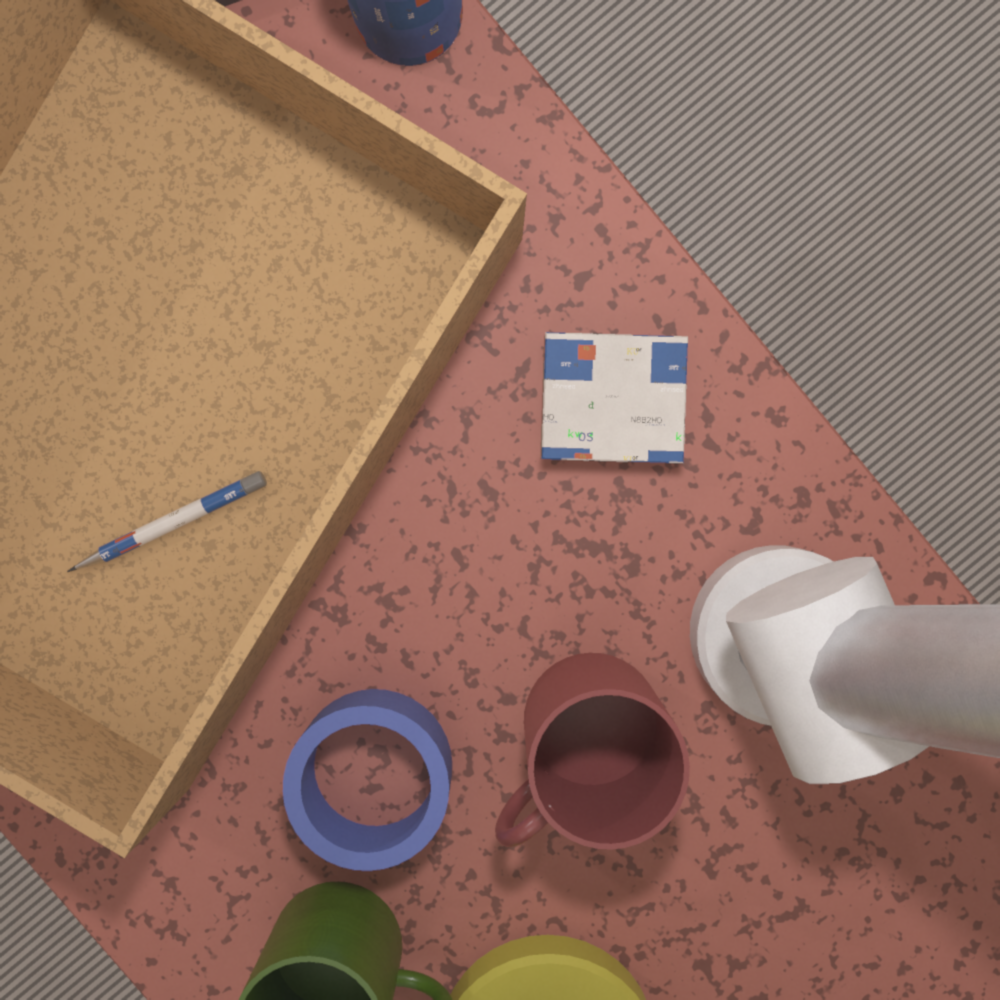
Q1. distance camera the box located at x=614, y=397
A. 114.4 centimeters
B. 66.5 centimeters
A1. B

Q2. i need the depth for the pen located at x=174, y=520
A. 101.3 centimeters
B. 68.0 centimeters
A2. B

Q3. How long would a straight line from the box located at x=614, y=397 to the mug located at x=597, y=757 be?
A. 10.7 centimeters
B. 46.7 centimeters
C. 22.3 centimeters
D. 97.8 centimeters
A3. C

